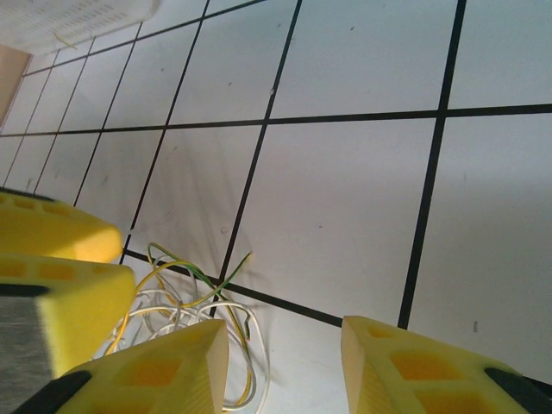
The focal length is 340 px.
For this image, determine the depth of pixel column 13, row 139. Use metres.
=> approx. 0.461 m
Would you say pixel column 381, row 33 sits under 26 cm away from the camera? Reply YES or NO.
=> YES
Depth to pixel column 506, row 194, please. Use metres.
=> approx. 0.129 m
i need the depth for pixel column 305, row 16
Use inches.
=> approx. 8.5 in
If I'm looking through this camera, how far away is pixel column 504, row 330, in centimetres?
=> approx. 11.8 cm
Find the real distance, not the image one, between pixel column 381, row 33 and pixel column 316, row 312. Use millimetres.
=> approx. 149 mm
